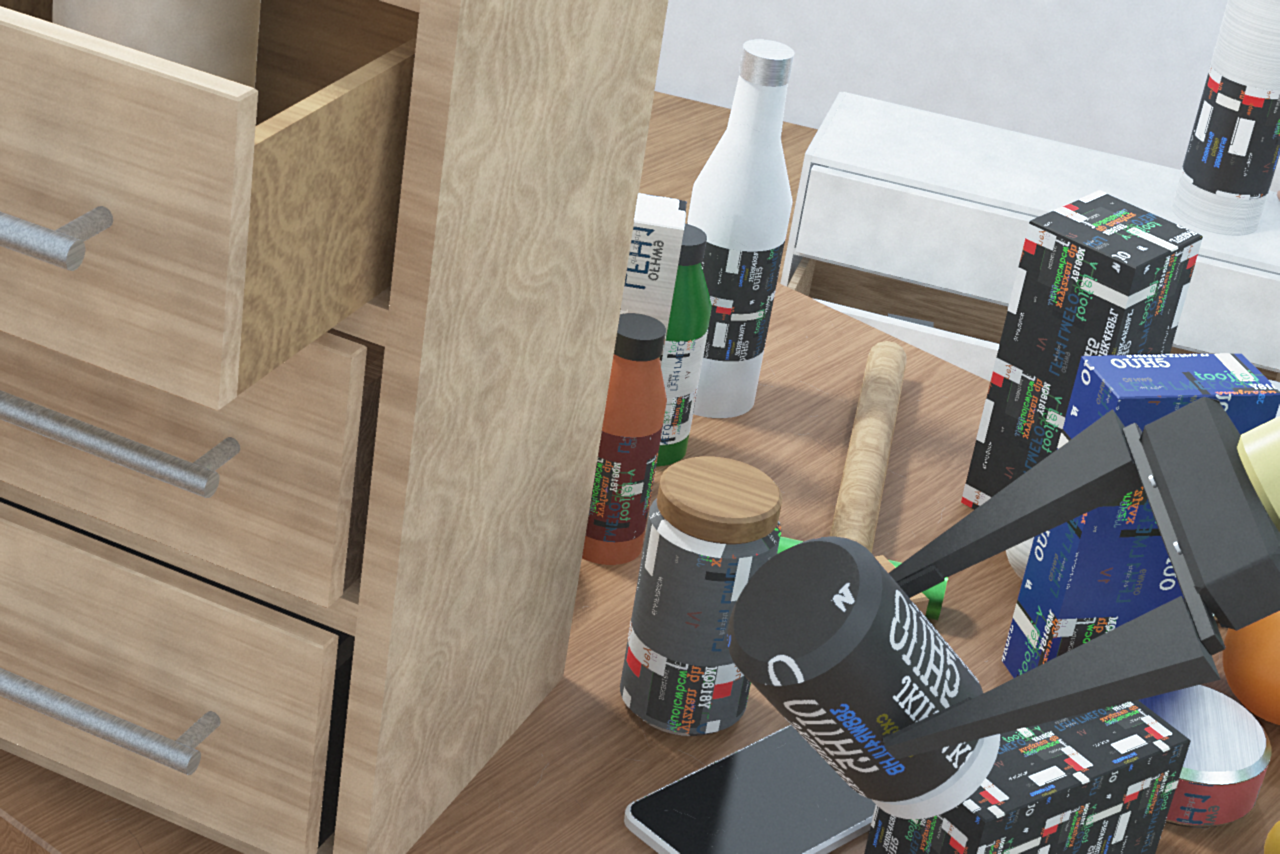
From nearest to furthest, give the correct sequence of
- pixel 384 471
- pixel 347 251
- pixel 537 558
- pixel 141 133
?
pixel 141 133, pixel 347 251, pixel 384 471, pixel 537 558

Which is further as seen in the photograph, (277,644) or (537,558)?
(537,558)

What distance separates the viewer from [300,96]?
41.03 inches

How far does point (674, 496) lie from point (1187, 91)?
272.8 cm

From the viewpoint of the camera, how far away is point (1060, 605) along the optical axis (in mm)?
1253

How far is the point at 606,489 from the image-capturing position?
4.337 ft

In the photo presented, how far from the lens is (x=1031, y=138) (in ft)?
8.42

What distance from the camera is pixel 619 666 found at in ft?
4.15

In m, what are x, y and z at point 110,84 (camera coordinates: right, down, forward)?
(-0.177, -0.114, 0.815)

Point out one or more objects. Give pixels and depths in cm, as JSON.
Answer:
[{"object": "phone", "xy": [754, 804], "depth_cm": 116.7}]

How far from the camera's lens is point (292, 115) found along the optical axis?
84.6cm

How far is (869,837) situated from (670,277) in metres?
0.34

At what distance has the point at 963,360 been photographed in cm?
239.3

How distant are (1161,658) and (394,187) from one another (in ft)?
1.10

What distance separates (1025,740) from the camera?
3.694 ft

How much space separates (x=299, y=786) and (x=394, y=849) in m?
0.07

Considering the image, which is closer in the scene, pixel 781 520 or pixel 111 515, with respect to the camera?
pixel 111 515

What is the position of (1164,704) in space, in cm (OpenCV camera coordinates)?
(26.7, 14.1, 124.2)
